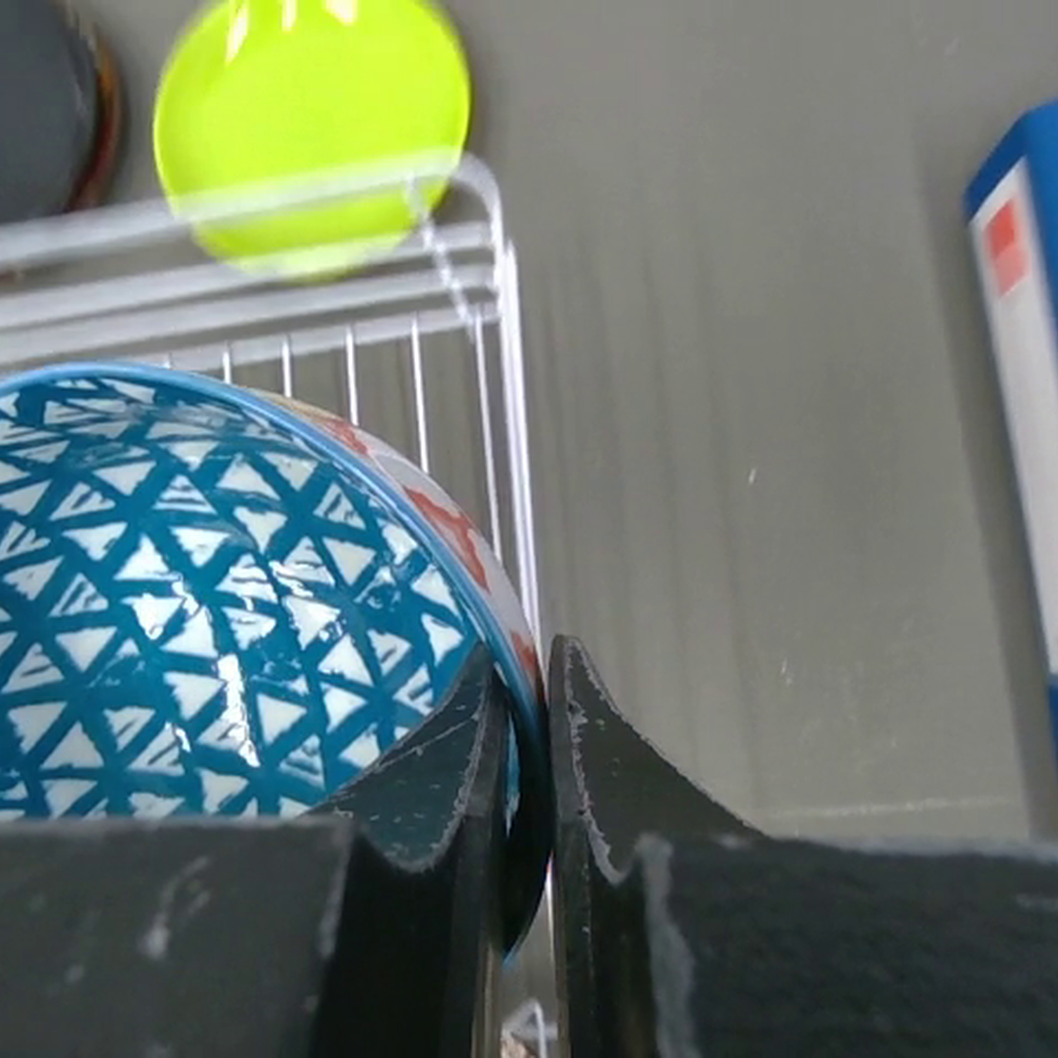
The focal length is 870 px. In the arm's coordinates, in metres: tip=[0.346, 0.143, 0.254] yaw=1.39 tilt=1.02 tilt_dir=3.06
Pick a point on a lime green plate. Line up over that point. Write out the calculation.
Lime green plate: pixel (278, 89)
Spot straight below the gripper: (629, 656)
Offset right in the picture ≈ -0.165 m
Offset up in the picture ≈ 0.271 m
Picture right, in the arm's axes = (cos(yaw), sin(yaw)) = (cos(1.39), sin(1.39)) = (0.180, 0.984)
Picture up, in the arm's axes = (-sin(yaw), cos(yaw)) = (-0.984, 0.180)
Move = offset right × picture right + offset up × picture up = -0.165 × (0.180, 0.984) + 0.271 × (-0.984, 0.180) = (-0.296, -0.114) m
Goal = tip + move = (0.346, 0.143) + (-0.296, -0.114) = (0.050, 0.029) m
Length of the move = √((-0.296)² + (-0.114)²) = 0.317 m
Lined up before the move (within 0.02 m)? 0.317 ≥ 0.02, so no
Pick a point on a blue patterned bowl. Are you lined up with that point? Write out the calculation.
Blue patterned bowl: pixel (162, 594)
Spot straight below the gripper: (629, 656)
Offset right in the picture ≈ -0.073 m
Offset up in the picture ≈ 0.011 m
Picture right, in the arm's axes = (cos(yaw), sin(yaw)) = (cos(1.39), sin(1.39)) = (0.180, 0.984)
Picture up, in the arm's axes = (-sin(yaw), cos(yaw)) = (-0.984, 0.180)
Move = offset right × picture right + offset up × picture up = -0.073 × (0.180, 0.984) + 0.011 × (-0.984, 0.180) = (-0.024, -0.070) m
Goal = tip + move = (0.346, 0.143) + (-0.024, -0.070) = (0.322, 0.073) m
Length of the move = √((-0.024)² + (-0.070)²) = 0.074 m
Lined up (within 0.02 m)? 0.074 ≥ 0.02, so no
